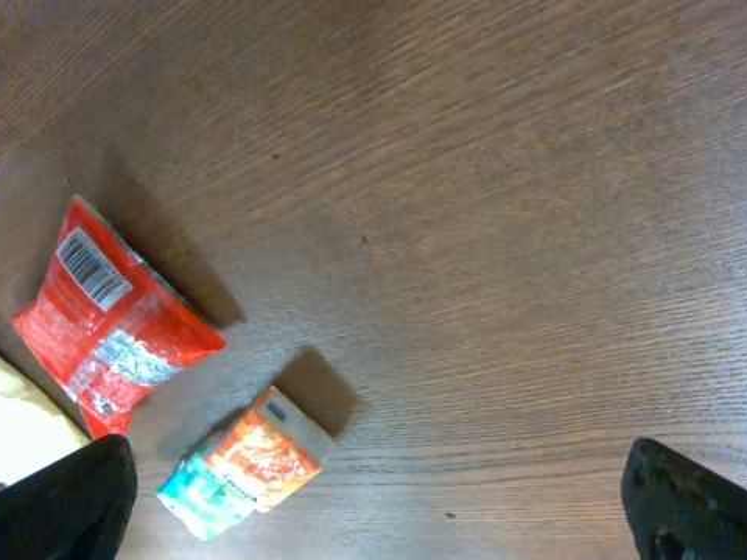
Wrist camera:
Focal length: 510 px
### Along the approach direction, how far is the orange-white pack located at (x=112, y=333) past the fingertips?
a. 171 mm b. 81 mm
a.

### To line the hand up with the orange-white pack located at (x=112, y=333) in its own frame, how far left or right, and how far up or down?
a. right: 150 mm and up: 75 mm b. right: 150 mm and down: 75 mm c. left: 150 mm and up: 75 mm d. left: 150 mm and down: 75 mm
d.

